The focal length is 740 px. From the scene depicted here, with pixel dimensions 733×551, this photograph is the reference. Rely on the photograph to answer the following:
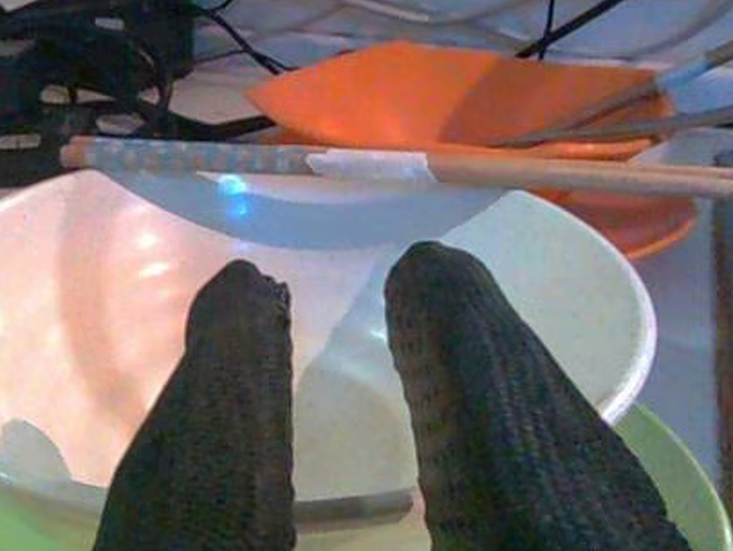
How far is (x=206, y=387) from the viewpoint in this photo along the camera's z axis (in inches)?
2.84

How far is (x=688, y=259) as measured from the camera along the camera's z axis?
1.105 feet

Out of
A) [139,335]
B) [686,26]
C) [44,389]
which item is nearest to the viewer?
[44,389]

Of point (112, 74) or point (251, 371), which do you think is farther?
point (112, 74)

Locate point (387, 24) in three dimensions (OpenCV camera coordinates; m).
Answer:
(0.015, -0.189, 0.542)

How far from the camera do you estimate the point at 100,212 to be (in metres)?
0.208

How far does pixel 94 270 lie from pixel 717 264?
265 mm

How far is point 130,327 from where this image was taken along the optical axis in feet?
0.669

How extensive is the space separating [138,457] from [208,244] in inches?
6.27

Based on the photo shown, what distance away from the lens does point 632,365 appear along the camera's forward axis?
134 mm

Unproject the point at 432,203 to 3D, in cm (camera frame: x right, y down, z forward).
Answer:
(1.8, -2.1, 21.1)

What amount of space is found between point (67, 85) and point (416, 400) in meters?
0.514

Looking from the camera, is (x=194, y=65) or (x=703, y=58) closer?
(x=703, y=58)

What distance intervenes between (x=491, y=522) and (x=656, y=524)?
0.013 metres

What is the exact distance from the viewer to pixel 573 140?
1.117 ft

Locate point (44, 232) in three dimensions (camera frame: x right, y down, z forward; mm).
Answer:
(-90, -12, 194)

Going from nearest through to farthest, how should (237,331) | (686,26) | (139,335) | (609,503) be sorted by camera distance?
(609,503) < (237,331) < (139,335) < (686,26)

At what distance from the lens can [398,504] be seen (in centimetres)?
10.1

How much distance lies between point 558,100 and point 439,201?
21.0cm

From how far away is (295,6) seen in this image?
56.3cm

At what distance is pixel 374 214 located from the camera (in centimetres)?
21.6

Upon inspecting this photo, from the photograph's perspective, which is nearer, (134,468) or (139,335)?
(134,468)

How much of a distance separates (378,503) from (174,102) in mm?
467
